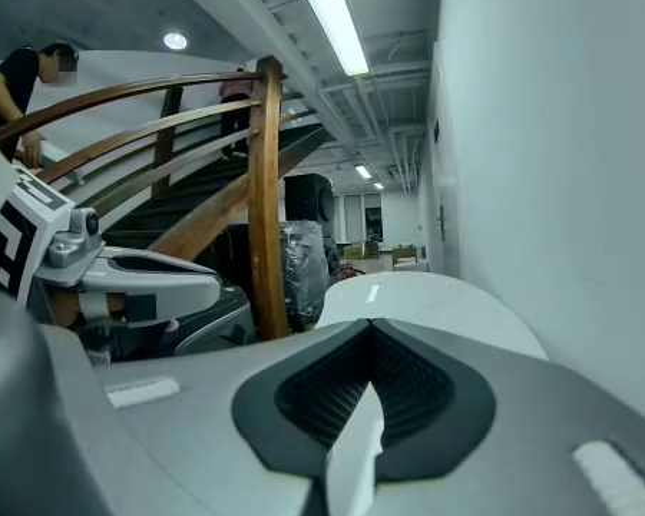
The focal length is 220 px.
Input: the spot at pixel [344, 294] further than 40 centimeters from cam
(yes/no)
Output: Yes
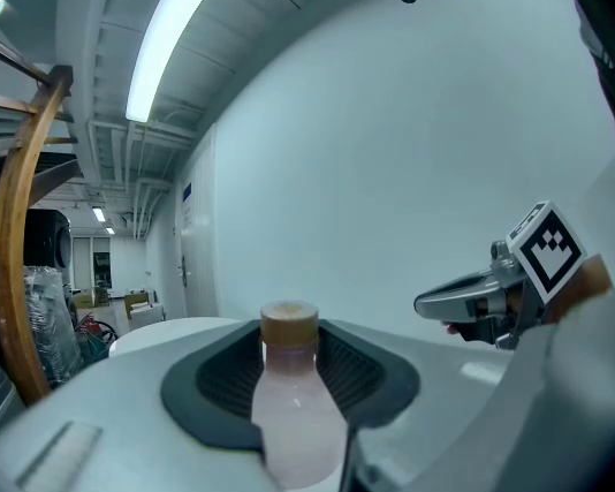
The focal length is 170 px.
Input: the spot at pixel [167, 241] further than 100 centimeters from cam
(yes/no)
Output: Yes
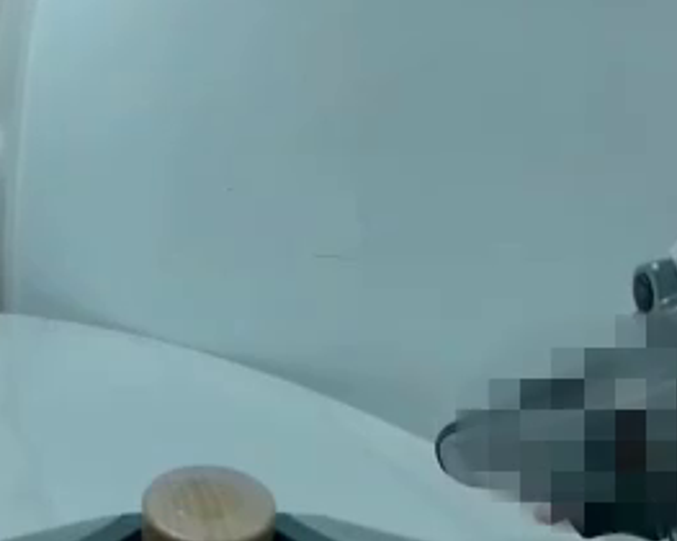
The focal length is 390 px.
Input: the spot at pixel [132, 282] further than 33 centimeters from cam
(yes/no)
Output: Yes
